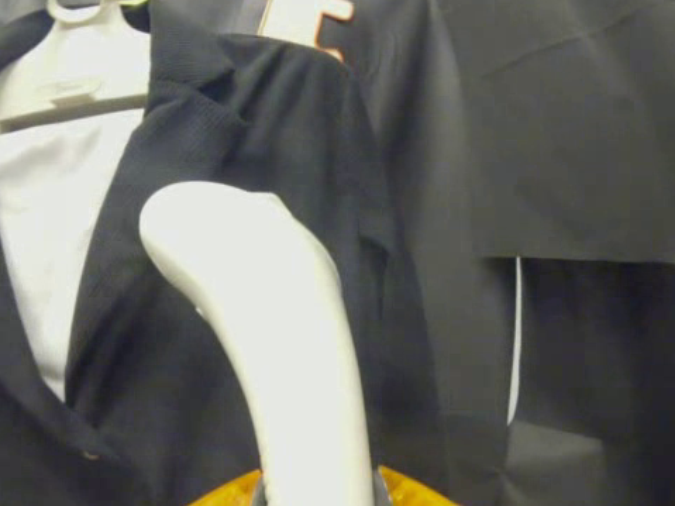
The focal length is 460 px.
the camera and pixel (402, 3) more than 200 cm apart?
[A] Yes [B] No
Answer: B
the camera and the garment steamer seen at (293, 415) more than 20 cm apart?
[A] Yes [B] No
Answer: B
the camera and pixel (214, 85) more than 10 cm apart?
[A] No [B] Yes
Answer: B
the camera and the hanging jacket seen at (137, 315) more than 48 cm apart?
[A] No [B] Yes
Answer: A
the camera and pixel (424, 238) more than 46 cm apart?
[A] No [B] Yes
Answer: B
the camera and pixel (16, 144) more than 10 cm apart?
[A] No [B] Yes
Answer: B
